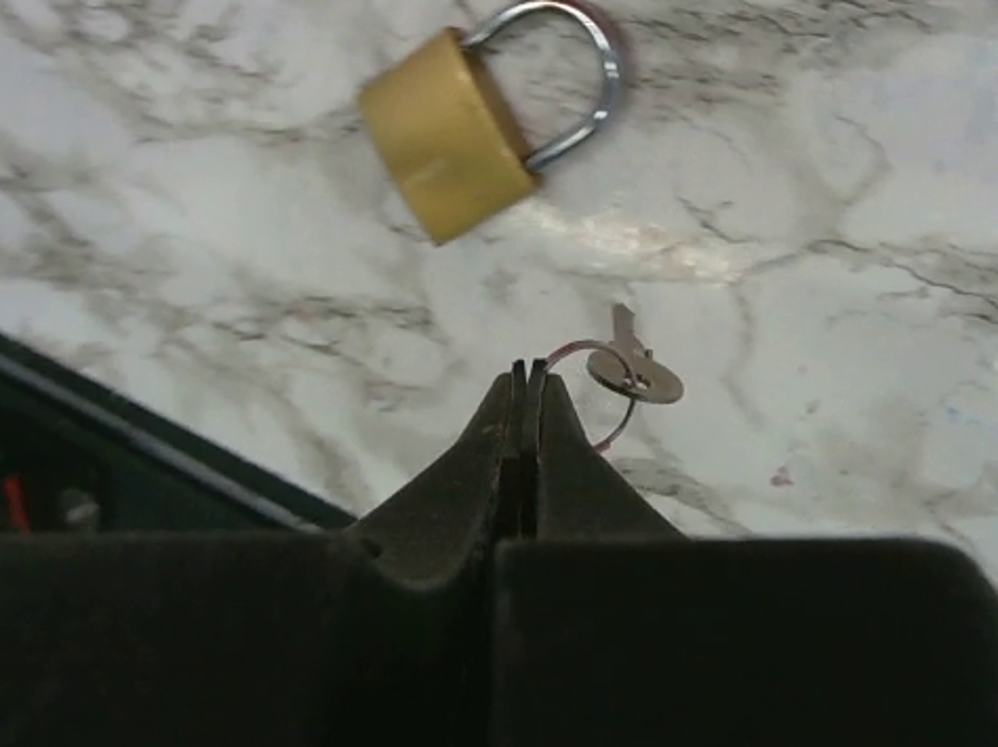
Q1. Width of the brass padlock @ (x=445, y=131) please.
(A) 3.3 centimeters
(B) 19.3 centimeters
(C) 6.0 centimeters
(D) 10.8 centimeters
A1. C

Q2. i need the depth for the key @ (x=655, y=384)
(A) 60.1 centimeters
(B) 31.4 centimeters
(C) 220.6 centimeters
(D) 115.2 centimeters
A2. B

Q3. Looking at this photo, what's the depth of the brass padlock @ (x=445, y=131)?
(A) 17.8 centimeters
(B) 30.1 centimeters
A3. B

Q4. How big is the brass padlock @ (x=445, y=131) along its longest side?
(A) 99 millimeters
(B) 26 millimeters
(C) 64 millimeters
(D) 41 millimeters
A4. A

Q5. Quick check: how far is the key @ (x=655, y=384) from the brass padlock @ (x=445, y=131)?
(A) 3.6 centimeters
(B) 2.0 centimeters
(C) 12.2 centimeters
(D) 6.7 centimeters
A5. C

